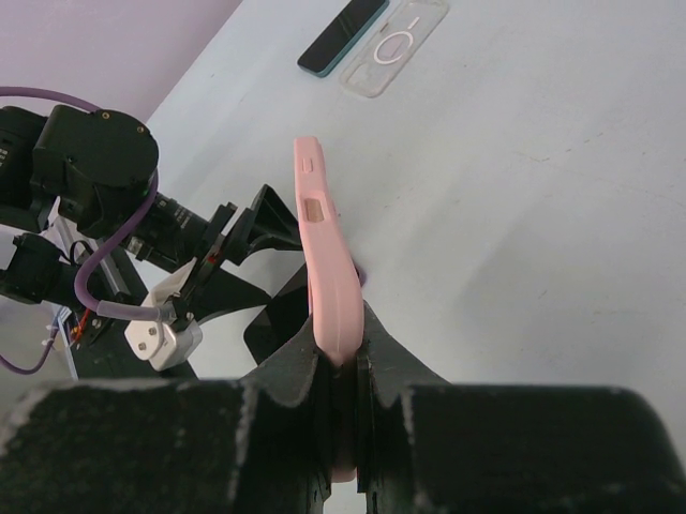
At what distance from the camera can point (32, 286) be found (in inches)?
22.22

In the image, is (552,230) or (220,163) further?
(220,163)

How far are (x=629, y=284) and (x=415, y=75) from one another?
1.099 feet

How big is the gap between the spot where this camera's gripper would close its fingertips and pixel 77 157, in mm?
240

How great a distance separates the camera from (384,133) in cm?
48.6

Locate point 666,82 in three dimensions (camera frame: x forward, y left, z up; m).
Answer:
(0.345, -0.265, 0.147)

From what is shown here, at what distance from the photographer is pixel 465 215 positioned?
0.39 metres

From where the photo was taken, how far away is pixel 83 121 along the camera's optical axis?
288mm

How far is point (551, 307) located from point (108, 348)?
1.864 ft

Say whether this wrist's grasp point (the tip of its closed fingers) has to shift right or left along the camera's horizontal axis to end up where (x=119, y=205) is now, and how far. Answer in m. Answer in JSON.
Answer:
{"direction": "left", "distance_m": 0.166}

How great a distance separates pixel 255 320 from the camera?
1.540 ft

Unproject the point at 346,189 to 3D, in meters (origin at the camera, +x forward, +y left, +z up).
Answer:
(0.481, 0.001, 0.081)

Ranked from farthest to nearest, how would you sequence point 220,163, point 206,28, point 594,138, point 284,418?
point 206,28 → point 220,163 → point 594,138 → point 284,418

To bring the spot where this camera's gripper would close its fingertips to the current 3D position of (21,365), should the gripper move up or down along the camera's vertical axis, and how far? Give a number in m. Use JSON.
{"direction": "down", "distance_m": 0.162}

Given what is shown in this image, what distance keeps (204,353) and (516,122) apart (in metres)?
0.42

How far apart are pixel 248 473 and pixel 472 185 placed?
15.70 inches

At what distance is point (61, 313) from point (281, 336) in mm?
488

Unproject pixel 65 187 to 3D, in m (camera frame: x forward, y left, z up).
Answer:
(0.302, 0.205, 0.052)

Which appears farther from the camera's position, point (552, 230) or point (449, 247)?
point (449, 247)

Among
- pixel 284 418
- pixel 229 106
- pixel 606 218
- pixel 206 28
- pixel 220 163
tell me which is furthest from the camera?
pixel 206 28

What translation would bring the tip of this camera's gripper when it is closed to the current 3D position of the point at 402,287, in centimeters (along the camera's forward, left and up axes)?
(24.4, -5.2, -0.9)

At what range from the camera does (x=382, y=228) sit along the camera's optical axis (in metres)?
0.43

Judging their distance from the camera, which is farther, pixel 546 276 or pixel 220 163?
pixel 220 163

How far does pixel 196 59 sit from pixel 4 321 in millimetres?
637

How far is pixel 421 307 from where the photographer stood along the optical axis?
375mm

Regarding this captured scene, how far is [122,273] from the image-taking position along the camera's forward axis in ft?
2.19

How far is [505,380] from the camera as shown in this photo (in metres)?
0.32
